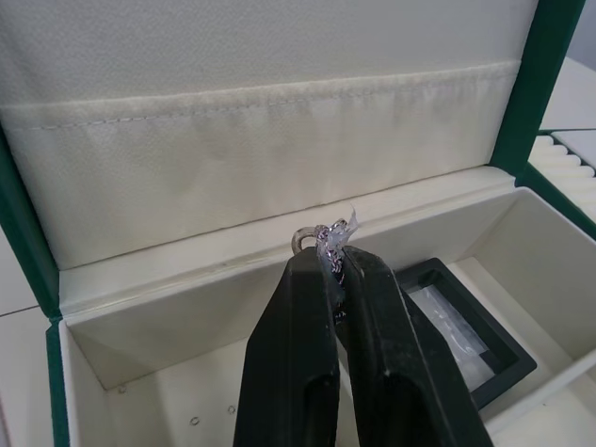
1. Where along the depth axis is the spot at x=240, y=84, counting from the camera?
5.0 inches
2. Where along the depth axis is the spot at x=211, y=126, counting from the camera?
5.1 inches
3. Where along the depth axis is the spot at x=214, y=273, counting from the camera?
5.2 inches
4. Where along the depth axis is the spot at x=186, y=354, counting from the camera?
5.9 inches
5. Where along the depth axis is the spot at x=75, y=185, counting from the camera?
4.6 inches
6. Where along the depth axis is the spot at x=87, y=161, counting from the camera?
4.5 inches
